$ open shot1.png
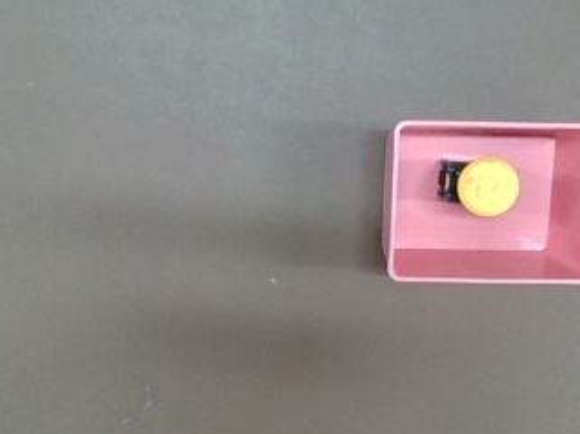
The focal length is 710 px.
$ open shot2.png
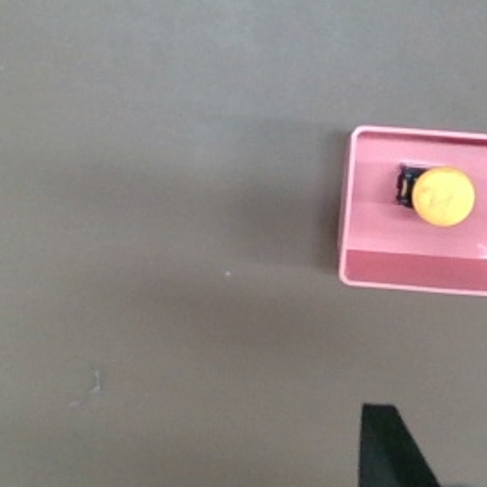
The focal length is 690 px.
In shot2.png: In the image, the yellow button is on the right.
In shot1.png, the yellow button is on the right.
